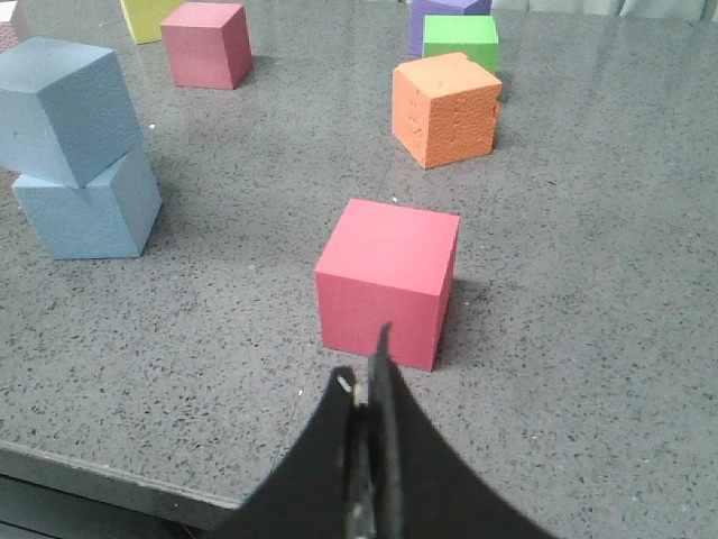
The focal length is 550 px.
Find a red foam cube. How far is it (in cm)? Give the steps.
Pixel: (385, 266)
Endpoints: (365, 355), (399, 207)
Size in pixels = √((399 - 365)² + (355 - 207)²) = 152 px
Actual size ≈ 8.1 cm
Distance = focal length · actual size / size in pixels = 550 · 8.1 / 152 = 29.3 cm
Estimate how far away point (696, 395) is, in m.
0.279
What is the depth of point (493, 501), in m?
0.068
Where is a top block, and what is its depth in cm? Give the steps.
Pixel: (68, 118)
Endpoints: (71, 43), (71, 185)
Size in pixels = 185 - 43 = 142 px
Actual size ≈ 8.3 cm
Distance = focal length · actual size / size in pixels = 550 · 8.3 / 142 = 32.1 cm
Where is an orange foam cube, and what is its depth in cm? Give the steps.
Pixel: (444, 107)
Endpoints: (447, 54), (447, 163)
Size in pixels = 163 - 54 = 109 px
Actual size ≈ 8.6 cm
Distance = focal length · actual size / size in pixels = 550 · 8.6 / 109 = 43.4 cm
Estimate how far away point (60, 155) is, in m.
0.310
